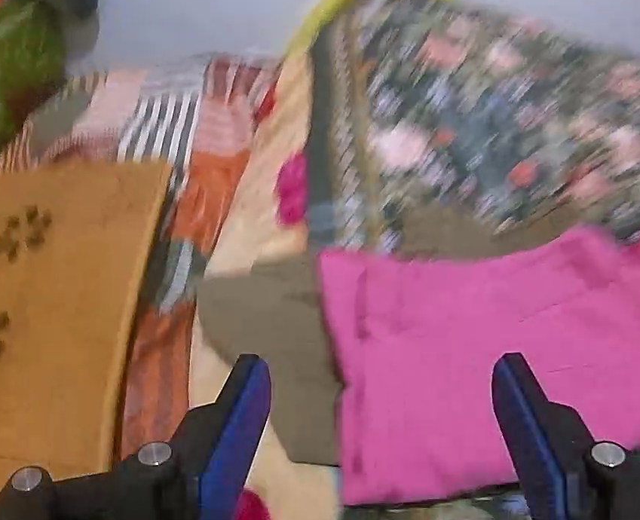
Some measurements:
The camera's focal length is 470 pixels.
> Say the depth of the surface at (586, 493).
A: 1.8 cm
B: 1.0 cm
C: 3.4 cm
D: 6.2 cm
D
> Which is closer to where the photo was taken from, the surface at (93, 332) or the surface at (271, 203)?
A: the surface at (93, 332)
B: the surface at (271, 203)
A
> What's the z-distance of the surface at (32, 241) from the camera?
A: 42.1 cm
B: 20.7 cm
A
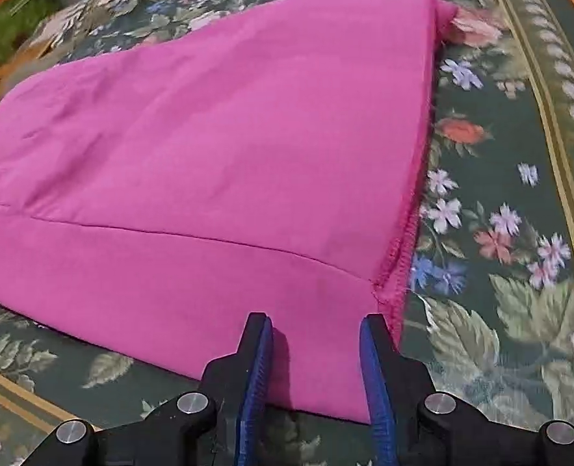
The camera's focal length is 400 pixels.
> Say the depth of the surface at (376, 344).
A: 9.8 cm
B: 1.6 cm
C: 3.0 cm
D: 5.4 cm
A
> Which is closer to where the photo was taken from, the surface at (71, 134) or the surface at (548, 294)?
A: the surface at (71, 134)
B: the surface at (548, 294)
B
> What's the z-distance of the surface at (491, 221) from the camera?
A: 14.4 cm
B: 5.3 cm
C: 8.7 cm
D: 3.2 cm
A
